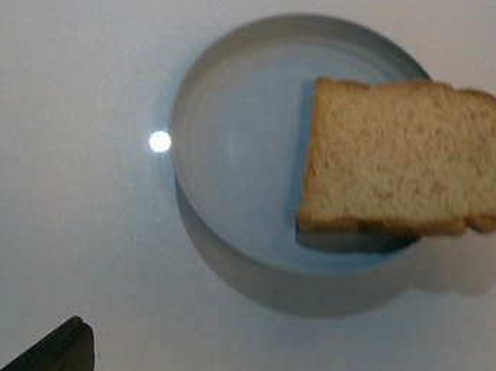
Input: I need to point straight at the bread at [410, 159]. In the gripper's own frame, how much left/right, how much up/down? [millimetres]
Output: Right 79 millimetres, down 83 millimetres.
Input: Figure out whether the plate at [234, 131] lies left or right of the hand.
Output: Left.
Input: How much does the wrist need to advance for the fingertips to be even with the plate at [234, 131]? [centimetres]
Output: 30.1 centimetres.
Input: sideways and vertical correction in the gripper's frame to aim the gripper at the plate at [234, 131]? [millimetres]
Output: Left 36 millimetres, down 78 millimetres.
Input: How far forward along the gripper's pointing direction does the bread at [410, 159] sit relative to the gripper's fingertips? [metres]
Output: 0.266 metres.
